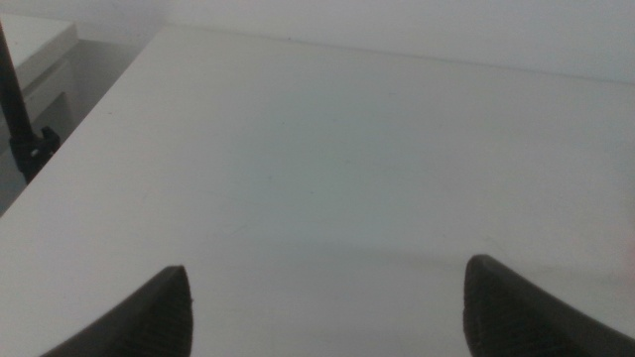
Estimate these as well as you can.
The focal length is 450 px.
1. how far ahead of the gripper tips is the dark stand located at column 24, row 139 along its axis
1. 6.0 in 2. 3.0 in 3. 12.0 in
3
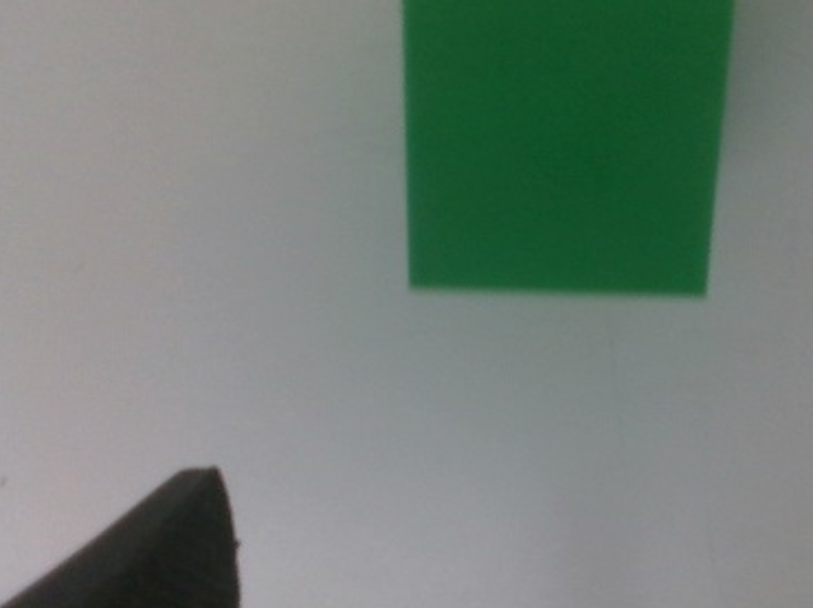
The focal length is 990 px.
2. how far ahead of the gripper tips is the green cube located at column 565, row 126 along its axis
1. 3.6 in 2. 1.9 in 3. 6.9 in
2
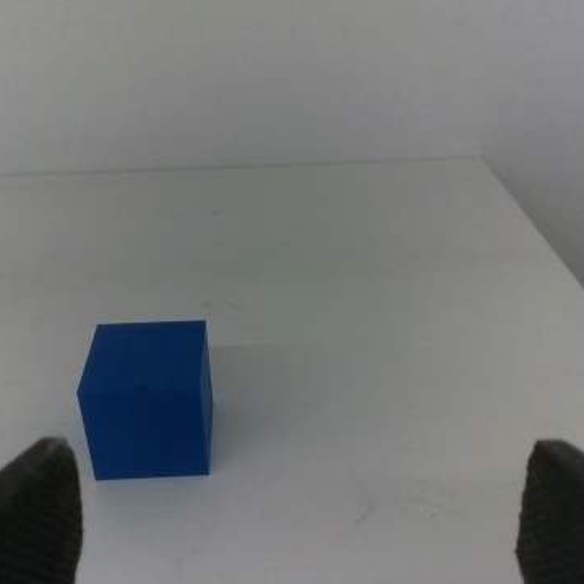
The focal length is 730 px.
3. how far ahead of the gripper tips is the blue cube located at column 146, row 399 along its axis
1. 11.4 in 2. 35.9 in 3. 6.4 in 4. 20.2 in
3
